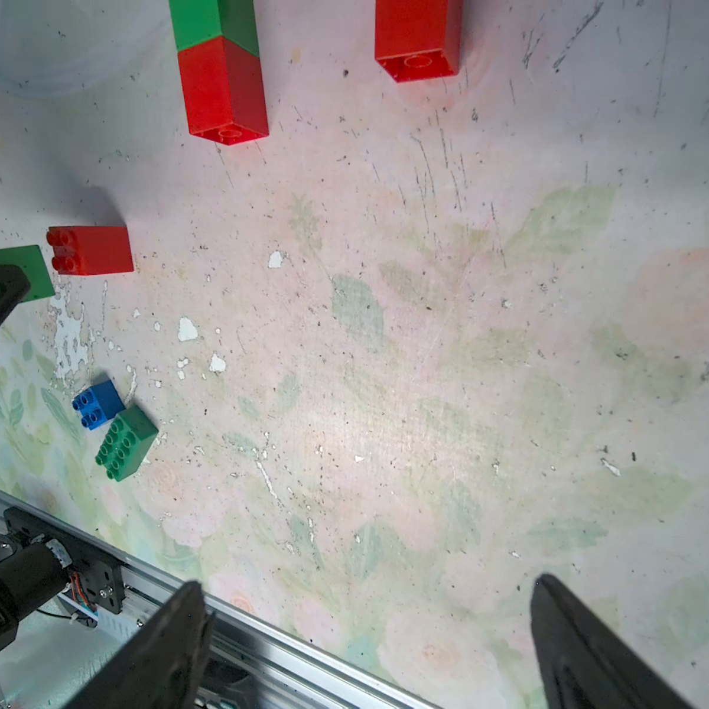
Q1. In a NumPy image array indexed as img[row, col] with row 0 at the top, is the row index of the green brick at 225,23 smaller than that of the blue square brick at 100,405?
A1. yes

Q2. If x increases rightward in the image, is the image x of the blue square brick at 100,405 minus the image x of the green brick at 225,23 positive or negative?
A2. negative

Q3. Pushing the green brick at 225,23 away from the blue square brick at 100,405: right or left, camera view?
A3. right

Q4. In pixel coordinates with the origin at the top-left and y increasing downward, which has the smaller y value: the blue square brick at 100,405 or the green brick at 225,23?
A4. the green brick

